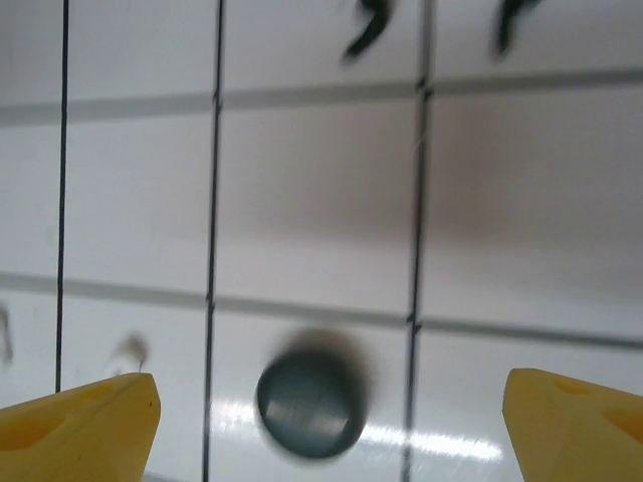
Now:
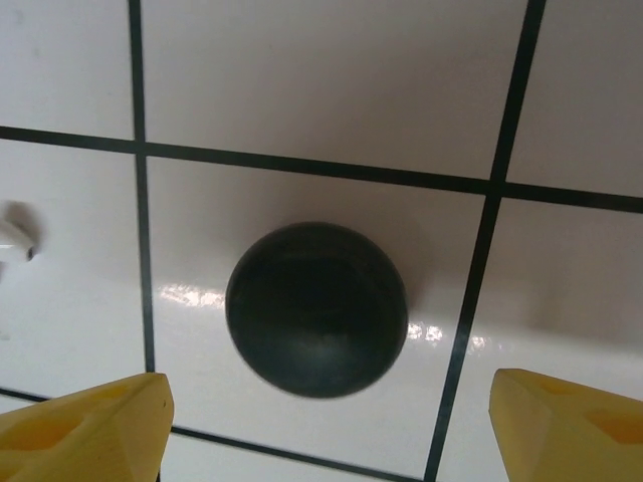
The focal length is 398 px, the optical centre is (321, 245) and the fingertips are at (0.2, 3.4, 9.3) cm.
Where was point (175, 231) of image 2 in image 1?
[227, 361]
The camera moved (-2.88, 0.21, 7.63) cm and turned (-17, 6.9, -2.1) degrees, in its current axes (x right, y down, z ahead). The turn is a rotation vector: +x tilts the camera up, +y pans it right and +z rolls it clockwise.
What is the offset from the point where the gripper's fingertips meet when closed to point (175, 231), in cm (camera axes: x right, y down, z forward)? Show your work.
Match in image 1: (227, 361)
Lens distortion: small
Corrected for the turn = (227, 361) rotated by (17, -6.9, 2.1) degrees = (177, 237)
Disparity in y = 237 - 231 = 6 px, too small to triangulate
Estimated depth ≈ 12.1 cm
Right of the camera = (x - centre x) * depth / focal length = (175 - 321) * 12.1 / 398 = -4.4 cm
Down from the camera = (y - centre y) * depth / focal length = (231 - 245) * 12.1 / 398 = -0.4 cm
Offset = (right, down, depth) - fingertips = (-4.4, -0.4, 12.1) - (0.2, 3.4, 9.3) = (-4.6, -3.8, 2.8) cm
If I closed now, would that point be between the fingertips? no
